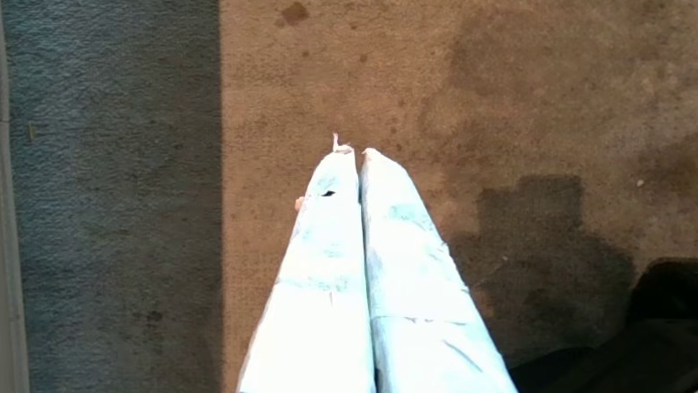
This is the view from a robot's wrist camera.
distance from pixel 164,110 to pixel 78,329? [millimeters] Just the number.
250

How far back from the lens is pixel 164,110? [millimeters] Just the number.
543

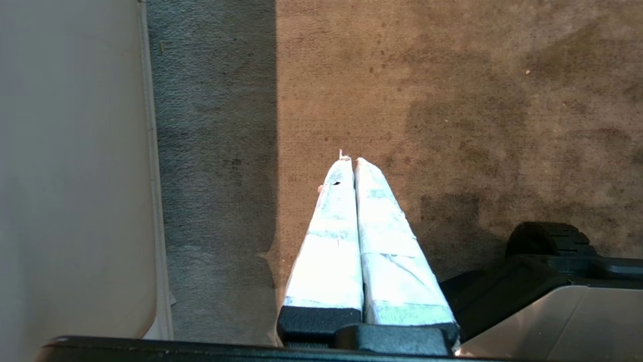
distance from pixel 553,95 to pixel 96,280? [millimeters] Just the number.
663

How far back from the lens is pixel 553,95? [millimeters] Just the number.
524

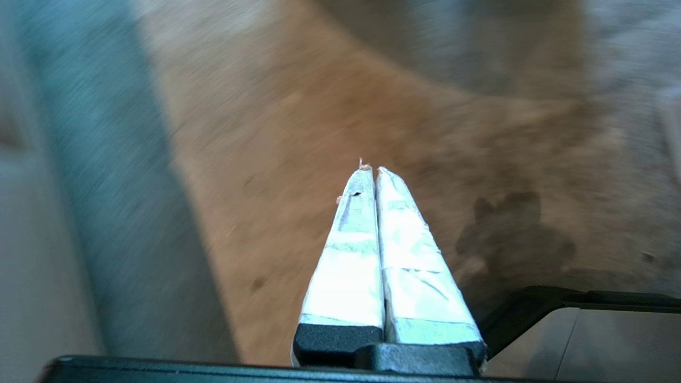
distance from pixel 446,248 to pixel 114,272? [millimeters] Just the number.
616

How far back from the lens is pixel 114,272? [millimeters] Just the number.
639

